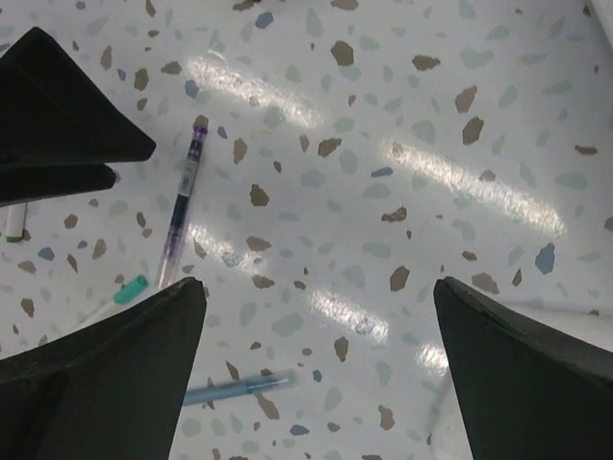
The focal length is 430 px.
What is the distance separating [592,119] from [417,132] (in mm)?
116

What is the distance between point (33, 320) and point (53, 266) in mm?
59

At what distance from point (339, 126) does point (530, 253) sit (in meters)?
0.166

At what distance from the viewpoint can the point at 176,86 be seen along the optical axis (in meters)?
0.367

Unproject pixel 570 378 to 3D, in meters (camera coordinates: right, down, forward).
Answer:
(0.042, 0.024, 0.067)

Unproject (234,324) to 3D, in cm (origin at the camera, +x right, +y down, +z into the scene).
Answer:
(-6.0, 7.9, 36.2)

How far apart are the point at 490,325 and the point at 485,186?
22.7cm

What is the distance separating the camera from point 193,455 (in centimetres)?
37.8

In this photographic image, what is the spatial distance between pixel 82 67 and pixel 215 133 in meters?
0.146

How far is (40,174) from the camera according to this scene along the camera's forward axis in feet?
0.864

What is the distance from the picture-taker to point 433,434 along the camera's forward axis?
0.980 feet

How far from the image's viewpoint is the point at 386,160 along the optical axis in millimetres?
321

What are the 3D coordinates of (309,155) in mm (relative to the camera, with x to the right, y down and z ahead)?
(3, -58, 337)

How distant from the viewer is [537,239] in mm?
294

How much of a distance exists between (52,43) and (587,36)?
1.051ft

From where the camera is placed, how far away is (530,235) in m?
0.296

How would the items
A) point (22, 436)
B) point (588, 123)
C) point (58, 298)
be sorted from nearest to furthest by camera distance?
point (22, 436) → point (588, 123) → point (58, 298)

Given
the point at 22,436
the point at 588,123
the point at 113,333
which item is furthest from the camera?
the point at 588,123

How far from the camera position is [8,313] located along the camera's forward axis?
42.8 centimetres

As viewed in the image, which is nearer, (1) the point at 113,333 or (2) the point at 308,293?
(1) the point at 113,333

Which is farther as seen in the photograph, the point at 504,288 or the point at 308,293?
the point at 308,293

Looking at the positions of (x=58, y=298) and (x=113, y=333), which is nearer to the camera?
(x=113, y=333)

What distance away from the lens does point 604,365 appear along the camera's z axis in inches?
2.76
